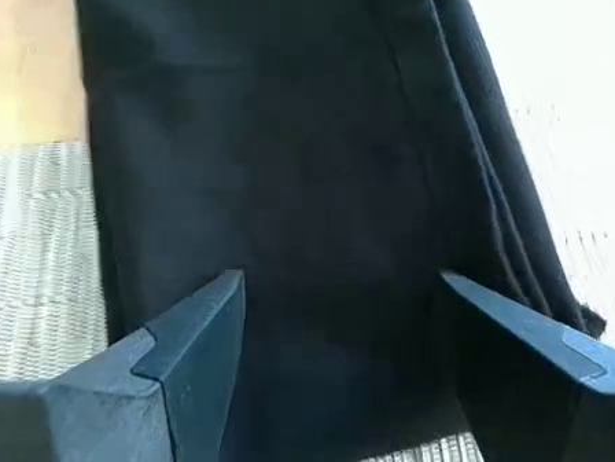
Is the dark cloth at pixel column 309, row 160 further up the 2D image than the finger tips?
yep
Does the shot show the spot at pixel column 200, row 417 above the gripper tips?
nope
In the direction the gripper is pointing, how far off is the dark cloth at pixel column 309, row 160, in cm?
3.2
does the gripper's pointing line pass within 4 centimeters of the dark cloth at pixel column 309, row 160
yep
